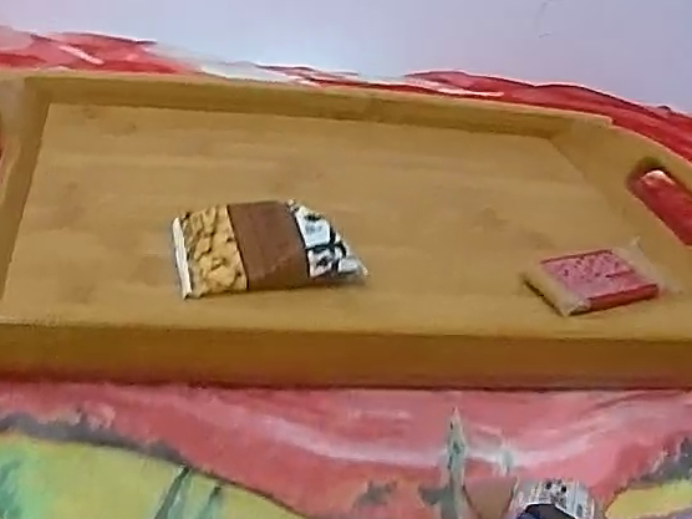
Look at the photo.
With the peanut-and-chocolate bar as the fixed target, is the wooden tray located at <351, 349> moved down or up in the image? up
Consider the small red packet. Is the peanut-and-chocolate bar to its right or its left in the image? left
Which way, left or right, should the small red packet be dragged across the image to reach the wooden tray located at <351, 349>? left
